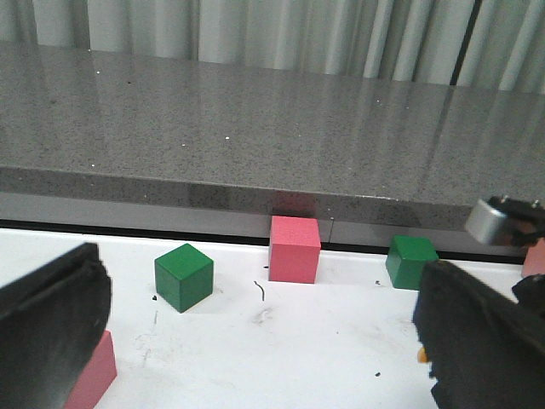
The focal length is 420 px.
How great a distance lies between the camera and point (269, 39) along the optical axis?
1.054 metres

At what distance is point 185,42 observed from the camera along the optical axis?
1075mm

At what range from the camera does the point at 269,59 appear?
1.076 meters

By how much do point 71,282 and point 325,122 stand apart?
27.98 inches

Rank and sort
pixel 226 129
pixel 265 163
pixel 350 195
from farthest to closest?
1. pixel 226 129
2. pixel 265 163
3. pixel 350 195

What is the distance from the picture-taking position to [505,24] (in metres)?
1.048

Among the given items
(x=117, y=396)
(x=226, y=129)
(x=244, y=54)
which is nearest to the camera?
(x=117, y=396)

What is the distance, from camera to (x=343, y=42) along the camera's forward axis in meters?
1.046

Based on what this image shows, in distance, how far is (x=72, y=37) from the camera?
107.1 cm

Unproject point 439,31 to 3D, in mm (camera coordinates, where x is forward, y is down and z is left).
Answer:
(1049, -383, -415)

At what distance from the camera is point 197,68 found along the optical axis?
100.3cm

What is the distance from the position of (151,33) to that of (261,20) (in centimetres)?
28.1

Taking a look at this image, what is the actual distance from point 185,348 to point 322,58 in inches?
33.41

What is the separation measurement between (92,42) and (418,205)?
2.954 ft

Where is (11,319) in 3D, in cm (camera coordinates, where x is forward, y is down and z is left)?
(6.4, 2.0, 4.0)

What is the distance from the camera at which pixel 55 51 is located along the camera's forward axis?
1014mm

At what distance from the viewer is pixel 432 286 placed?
0.090m

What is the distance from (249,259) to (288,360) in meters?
0.158

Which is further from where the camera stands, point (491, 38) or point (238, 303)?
point (491, 38)

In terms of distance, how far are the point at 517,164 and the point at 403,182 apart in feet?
0.778

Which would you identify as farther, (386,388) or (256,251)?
(256,251)

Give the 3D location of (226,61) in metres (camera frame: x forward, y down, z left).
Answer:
(1.080, -0.319, 0.122)

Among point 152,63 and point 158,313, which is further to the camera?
point 152,63
